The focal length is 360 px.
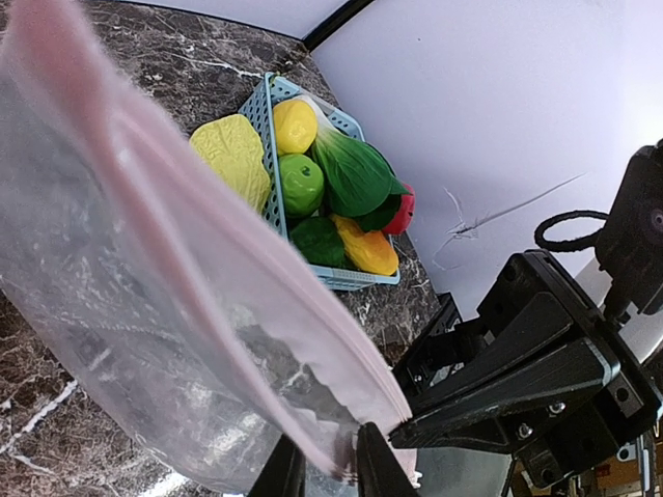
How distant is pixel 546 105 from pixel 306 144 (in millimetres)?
522

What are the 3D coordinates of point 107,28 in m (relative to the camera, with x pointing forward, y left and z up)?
(0.361, 0.310, 0.308)

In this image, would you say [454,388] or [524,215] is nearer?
[454,388]

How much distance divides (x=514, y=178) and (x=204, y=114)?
0.60 meters

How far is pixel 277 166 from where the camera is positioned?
38.8 cm

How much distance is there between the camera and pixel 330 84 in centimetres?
84.6

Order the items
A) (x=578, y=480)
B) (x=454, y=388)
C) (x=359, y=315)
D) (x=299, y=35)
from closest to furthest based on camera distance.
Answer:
(x=454, y=388) < (x=359, y=315) < (x=299, y=35) < (x=578, y=480)

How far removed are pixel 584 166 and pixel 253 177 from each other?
0.64 metres

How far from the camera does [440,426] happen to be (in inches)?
3.89

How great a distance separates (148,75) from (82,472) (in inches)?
18.17

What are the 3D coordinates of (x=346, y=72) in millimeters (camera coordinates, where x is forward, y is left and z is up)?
(817, -38, 441)

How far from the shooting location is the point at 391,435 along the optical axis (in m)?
0.10

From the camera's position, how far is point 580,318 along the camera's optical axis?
115 mm

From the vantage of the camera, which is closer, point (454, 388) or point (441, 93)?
point (454, 388)

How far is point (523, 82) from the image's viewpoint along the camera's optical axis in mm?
605

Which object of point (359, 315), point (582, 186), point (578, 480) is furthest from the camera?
point (578, 480)

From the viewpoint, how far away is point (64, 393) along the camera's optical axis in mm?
216

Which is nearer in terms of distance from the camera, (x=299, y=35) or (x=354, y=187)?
(x=354, y=187)

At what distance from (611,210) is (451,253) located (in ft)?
2.35

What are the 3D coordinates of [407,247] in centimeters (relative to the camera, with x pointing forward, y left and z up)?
(74.0, -16.0, 0.2)

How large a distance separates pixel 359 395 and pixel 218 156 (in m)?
0.27

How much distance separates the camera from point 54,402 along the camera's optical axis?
20.7cm

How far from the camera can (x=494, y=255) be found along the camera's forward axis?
28.93 inches
